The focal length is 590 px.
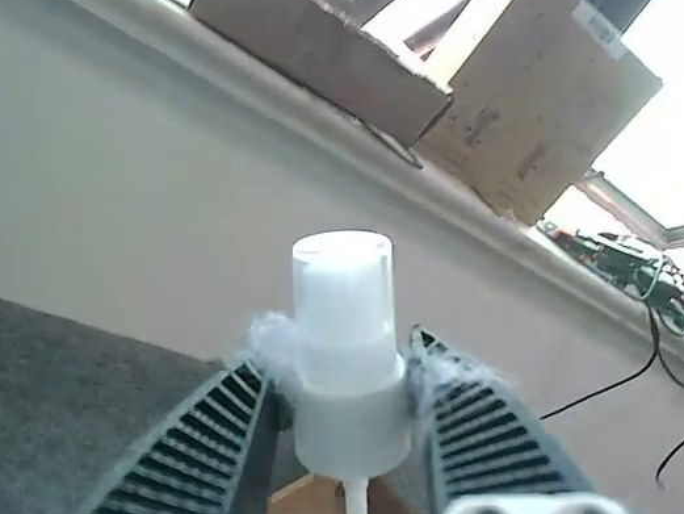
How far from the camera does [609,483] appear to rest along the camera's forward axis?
0.87m

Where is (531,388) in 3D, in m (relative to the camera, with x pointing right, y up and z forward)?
(0.240, -0.167, 0.755)

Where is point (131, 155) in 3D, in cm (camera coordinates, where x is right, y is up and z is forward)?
(-17.7, 8.5, 50.0)

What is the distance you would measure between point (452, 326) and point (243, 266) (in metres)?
0.25

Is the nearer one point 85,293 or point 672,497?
point 85,293

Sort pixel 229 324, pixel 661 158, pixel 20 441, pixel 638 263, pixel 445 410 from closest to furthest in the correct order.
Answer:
pixel 445 410, pixel 20 441, pixel 229 324, pixel 638 263, pixel 661 158

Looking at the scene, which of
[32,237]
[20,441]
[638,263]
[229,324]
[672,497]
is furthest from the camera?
[672,497]

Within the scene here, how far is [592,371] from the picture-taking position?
0.76 meters

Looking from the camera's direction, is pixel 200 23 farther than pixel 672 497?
No

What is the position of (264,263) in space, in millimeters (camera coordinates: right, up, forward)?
(-76, -6, 582)

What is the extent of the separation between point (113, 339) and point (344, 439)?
0.51 meters

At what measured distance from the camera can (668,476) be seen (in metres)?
0.91

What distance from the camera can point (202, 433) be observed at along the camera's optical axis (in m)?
0.10

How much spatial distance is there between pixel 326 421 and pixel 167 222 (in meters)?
0.46

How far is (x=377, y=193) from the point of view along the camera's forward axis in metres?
0.56

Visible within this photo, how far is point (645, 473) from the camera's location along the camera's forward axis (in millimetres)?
885

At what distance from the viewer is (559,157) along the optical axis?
64.6cm

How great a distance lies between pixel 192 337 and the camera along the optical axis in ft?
1.98

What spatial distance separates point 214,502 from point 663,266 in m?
0.85

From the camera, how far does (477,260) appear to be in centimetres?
63.7

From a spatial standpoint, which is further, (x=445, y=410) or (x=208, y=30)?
(x=208, y=30)

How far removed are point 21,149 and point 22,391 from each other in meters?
0.19

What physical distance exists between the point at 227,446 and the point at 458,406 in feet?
0.13
